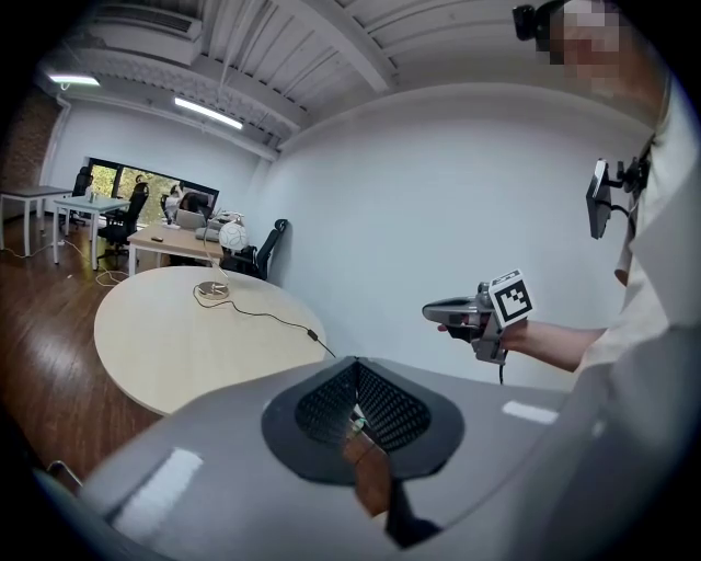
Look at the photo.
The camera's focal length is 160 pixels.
Question: What's the depth to point <348, 233> (centimeters)? Answer in JSON.
Answer: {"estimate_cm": 125.6}

Question: What's the depth to point <338, 151> (centimeters)? Answer in JSON.
Answer: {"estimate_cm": 148.8}

Question: What's the depth to point <387, 230> (centimeters)? Answer in JSON.
Answer: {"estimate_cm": 105.4}

Question: What's the depth to point <426, 290> (centimeters)? Answer in JSON.
Answer: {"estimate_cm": 86.1}

Question: What's the depth to point <294, 148> (centimeters)? Answer in JSON.
Answer: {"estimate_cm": 227.0}

